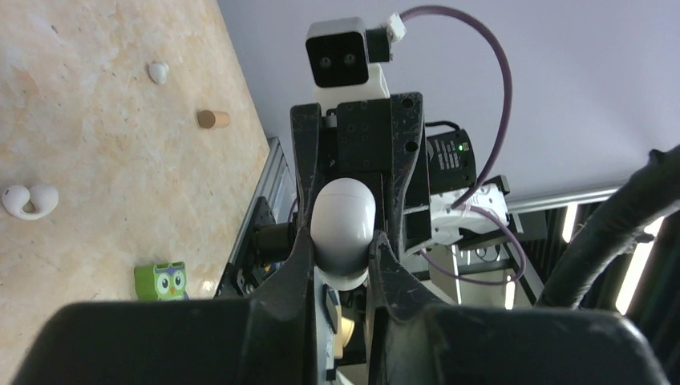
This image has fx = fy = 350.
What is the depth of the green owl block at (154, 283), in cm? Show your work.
Physical size ≈ 4.5 cm
Opposite edges: (136, 285), (185, 280)
Size in the image = √((185 - 136)² + (285 - 280)²) = 49 px
Distance = focal length · physical size / size in the image = 350 · 4.5 / 49 = 32.1 cm
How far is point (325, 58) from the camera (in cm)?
24.7
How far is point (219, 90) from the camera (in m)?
0.534
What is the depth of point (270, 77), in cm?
70.4
